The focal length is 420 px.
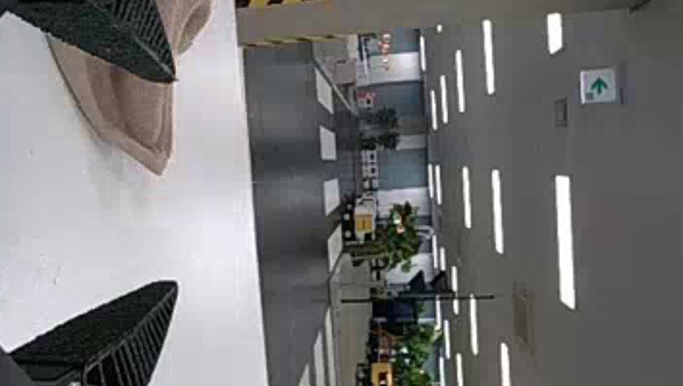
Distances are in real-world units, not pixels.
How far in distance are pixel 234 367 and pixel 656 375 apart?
3.27 m

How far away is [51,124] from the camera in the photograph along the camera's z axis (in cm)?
28.6

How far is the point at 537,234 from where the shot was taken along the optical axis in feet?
15.92

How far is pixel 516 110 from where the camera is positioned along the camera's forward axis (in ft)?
17.28

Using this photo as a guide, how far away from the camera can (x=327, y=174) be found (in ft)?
24.00

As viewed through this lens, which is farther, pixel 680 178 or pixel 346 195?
pixel 346 195

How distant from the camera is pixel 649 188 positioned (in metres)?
2.68

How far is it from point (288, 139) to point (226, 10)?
406.3cm

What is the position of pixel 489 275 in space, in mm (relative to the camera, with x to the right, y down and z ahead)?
(2565, 1425, 7323)

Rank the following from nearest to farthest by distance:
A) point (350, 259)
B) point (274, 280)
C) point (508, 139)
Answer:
point (274, 280)
point (508, 139)
point (350, 259)

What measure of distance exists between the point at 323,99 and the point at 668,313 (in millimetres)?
5802

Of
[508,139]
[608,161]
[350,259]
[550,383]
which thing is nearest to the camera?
[608,161]

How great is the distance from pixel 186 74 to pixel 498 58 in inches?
242.97

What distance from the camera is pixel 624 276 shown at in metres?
3.06

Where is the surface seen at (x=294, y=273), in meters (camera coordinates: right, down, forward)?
(-0.507, 0.857, 4.521)

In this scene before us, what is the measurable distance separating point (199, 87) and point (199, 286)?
242 millimetres

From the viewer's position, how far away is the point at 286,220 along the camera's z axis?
4362 mm

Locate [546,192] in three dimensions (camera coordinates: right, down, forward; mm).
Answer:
(2179, -11, 4436)

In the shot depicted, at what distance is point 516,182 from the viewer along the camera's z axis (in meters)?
5.48

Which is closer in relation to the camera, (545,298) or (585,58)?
(585,58)

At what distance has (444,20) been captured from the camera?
2.69 metres

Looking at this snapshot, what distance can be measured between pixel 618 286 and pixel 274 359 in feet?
9.14

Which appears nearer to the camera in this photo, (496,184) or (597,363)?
(597,363)
